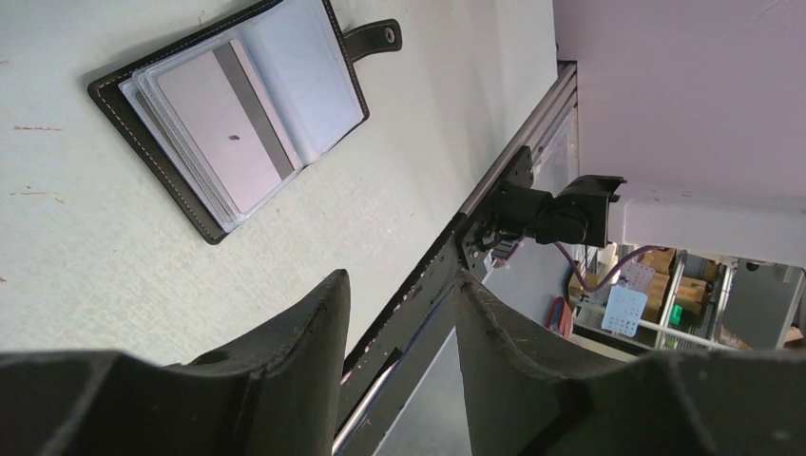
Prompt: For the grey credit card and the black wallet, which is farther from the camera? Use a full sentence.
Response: Of the grey credit card and the black wallet, the camera is farther from the black wallet.

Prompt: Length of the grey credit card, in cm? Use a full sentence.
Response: Measured along its longest side, the grey credit card is about 8.5 centimeters.

